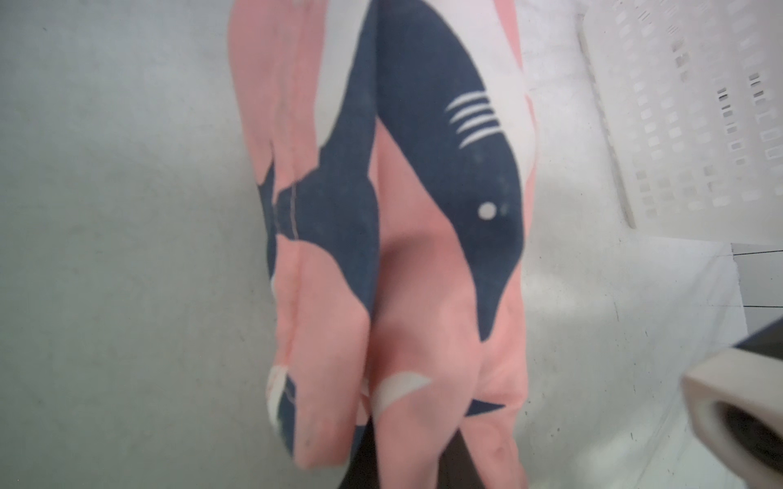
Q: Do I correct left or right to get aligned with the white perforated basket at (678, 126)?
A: Confirmed: right.
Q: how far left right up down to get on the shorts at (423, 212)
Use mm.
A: 7 millimeters right and 63 millimeters up in the gripper's own frame.
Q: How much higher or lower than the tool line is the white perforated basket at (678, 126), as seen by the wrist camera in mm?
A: A correction of 69 millimeters up.
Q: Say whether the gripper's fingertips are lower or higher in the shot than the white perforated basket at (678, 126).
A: In the shot, the gripper's fingertips appear lower than the white perforated basket at (678, 126).
